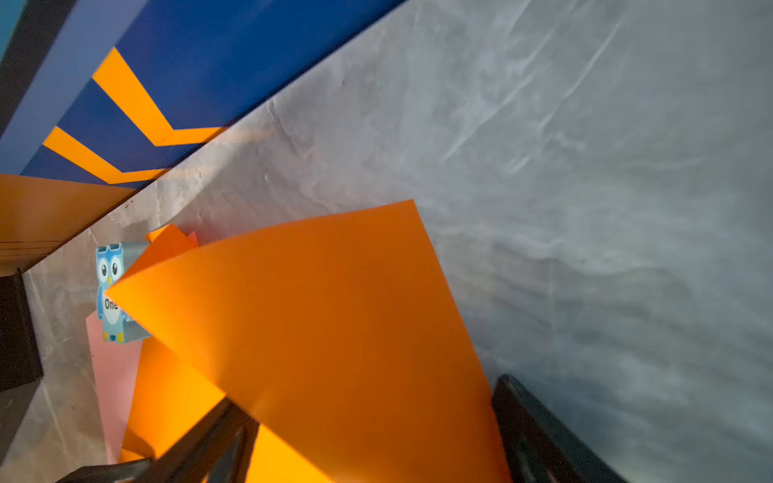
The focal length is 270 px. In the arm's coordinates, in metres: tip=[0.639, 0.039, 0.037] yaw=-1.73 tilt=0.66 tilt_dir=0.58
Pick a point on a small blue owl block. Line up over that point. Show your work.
Small blue owl block: pixel (122, 331)
Where the gripper would land: (406, 361)
Offset right in the picture ≈ -0.229 m
Offset up in the picture ≈ -0.020 m, after correcting for the viewing angle (in raw pixels, the point is above the landing spot)
Picture right, in the arm's axes = (cos(yaw), sin(yaw)) = (cos(-1.73), sin(-1.73)) = (-0.159, -0.987)
Picture up, in the arm's axes = (-sin(yaw), cos(yaw)) = (0.987, -0.159)
Move = offset right · picture right + offset up · picture up = -0.229 · (-0.159, -0.987) + (-0.020) · (0.987, -0.159) = (0.017, 0.229) m
Target = tip + move = (0.639, 0.039) + (0.017, 0.229) = (0.656, 0.268) m
Length of the move = √(0.017² + 0.229²) = 0.230 m
Lined up before moving (within 0.02 m)? 0.230 ≥ 0.02, so no
